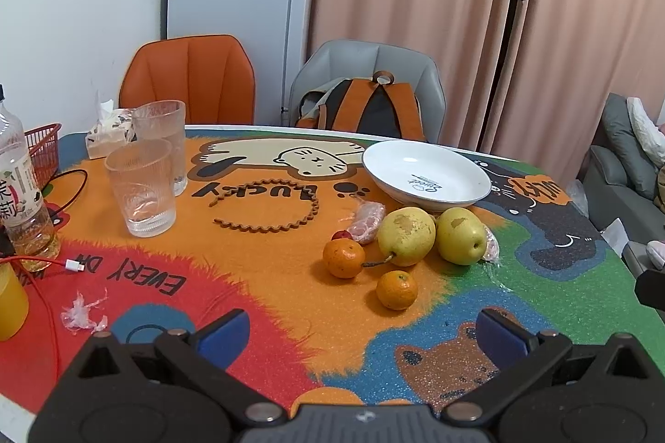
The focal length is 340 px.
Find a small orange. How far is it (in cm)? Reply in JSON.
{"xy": [397, 289], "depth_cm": 31.9}
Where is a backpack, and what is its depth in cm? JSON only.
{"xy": [382, 107], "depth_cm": 92.7}
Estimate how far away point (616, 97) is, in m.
1.734
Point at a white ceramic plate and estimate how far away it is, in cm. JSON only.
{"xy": [430, 177], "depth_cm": 57.0}
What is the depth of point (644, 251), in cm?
104.4
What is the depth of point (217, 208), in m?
0.429
